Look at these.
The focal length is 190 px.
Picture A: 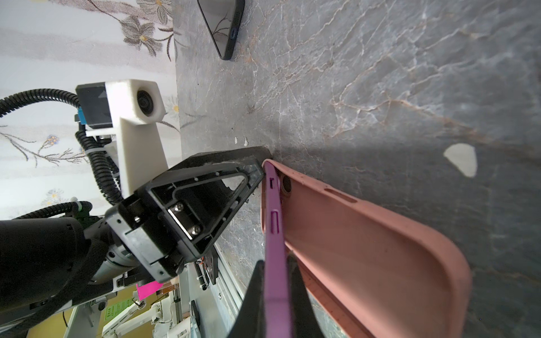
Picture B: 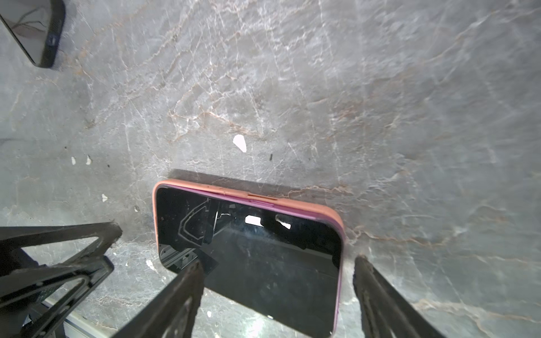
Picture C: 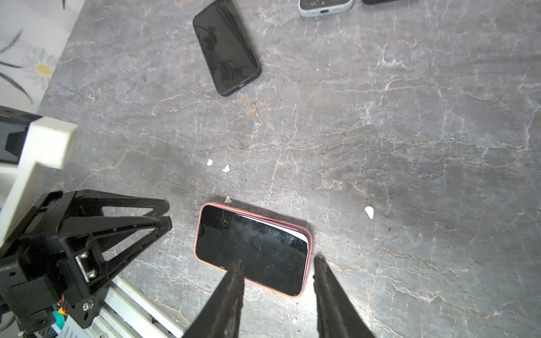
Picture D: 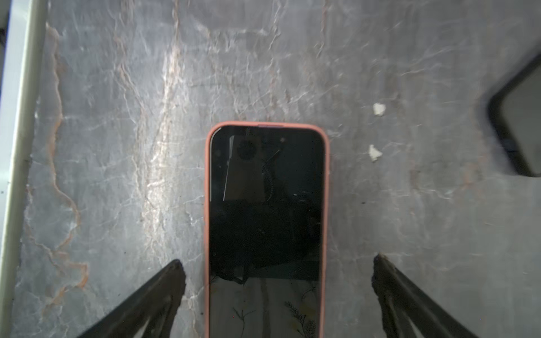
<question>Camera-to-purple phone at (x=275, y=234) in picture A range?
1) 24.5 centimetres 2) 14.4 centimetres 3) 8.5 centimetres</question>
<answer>3</answer>
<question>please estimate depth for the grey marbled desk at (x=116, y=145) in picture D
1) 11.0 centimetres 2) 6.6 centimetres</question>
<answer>1</answer>
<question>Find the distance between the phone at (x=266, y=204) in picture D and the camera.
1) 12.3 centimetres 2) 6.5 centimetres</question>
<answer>1</answer>
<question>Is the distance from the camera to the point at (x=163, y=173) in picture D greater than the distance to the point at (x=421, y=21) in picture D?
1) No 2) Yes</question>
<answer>1</answer>
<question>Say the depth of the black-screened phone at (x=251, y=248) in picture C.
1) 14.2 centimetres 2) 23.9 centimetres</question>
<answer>2</answer>
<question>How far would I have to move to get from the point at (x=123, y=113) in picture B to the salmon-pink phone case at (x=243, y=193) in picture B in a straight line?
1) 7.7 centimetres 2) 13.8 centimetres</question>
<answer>2</answer>
